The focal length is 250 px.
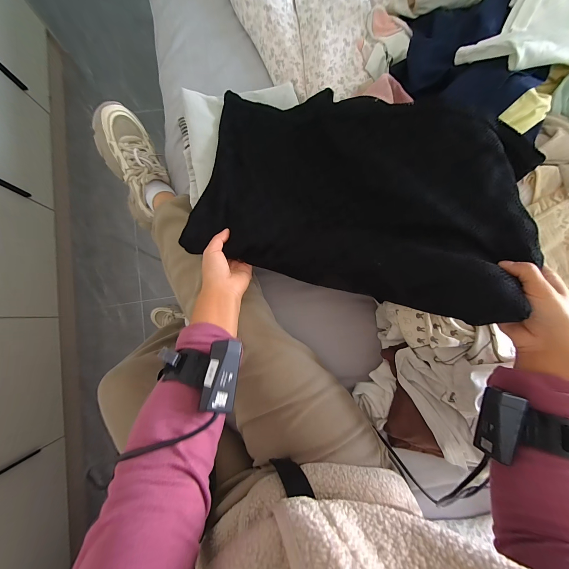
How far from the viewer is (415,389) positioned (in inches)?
15.50

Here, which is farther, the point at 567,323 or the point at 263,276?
the point at 263,276

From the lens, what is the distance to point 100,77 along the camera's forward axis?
1088mm

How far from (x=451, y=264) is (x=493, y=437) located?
18.3 centimetres

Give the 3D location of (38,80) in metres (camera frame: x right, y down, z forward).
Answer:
(-0.858, -0.712, 0.861)

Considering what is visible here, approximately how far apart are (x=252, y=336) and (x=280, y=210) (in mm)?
202

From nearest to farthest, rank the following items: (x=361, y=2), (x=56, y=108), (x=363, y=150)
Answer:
(x=363, y=150)
(x=361, y=2)
(x=56, y=108)

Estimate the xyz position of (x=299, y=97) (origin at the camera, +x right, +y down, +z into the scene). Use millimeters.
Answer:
(30, -378, 501)

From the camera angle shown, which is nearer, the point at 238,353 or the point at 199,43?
the point at 238,353

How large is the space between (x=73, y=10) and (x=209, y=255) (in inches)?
56.27

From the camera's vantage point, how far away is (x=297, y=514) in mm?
189

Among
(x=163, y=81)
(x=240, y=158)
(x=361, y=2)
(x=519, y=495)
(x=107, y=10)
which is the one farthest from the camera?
(x=107, y=10)

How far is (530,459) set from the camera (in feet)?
0.805

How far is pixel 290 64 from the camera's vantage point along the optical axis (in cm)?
49.2

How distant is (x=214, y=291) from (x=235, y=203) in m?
0.157

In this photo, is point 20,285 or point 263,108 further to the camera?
point 20,285

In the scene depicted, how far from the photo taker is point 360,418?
0.404 metres

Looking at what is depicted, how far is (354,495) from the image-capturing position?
1.019 feet

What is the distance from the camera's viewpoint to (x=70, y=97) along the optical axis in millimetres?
1011

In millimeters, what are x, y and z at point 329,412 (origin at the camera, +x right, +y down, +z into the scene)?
(69, 196, 377)

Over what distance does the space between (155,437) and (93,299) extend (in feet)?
3.043

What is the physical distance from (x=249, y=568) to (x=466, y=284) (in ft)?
1.049

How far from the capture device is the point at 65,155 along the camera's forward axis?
3.079ft
